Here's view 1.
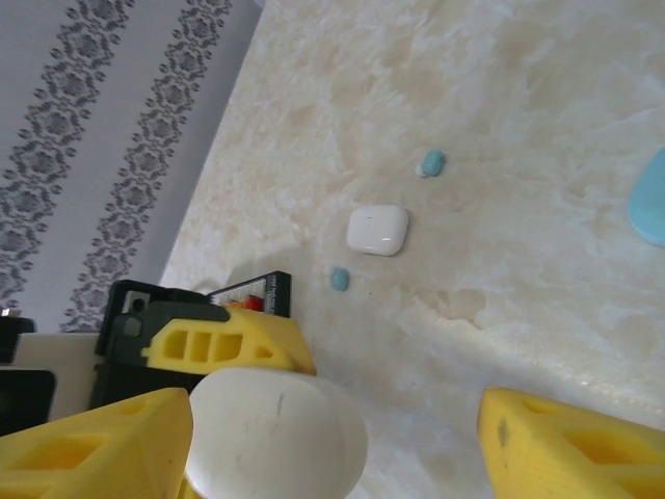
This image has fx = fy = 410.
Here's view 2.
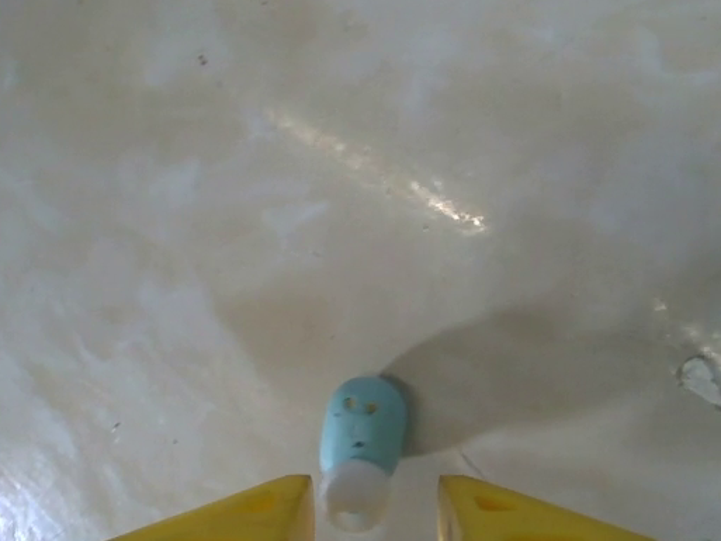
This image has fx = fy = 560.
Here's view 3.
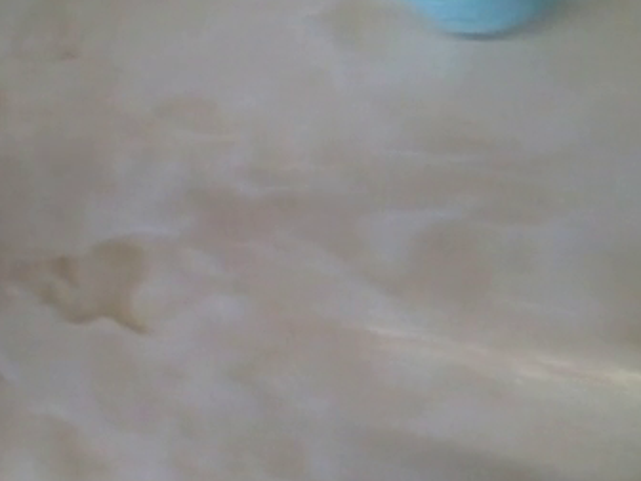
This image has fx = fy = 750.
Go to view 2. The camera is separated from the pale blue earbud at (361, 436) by 100 millimetres.
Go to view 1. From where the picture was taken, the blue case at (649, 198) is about 219 millimetres away.
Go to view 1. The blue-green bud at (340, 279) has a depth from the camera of 381 millimetres.
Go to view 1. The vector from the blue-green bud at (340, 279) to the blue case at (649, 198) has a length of 237 millimetres.
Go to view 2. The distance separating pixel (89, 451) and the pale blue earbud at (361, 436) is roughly 76 millimetres.
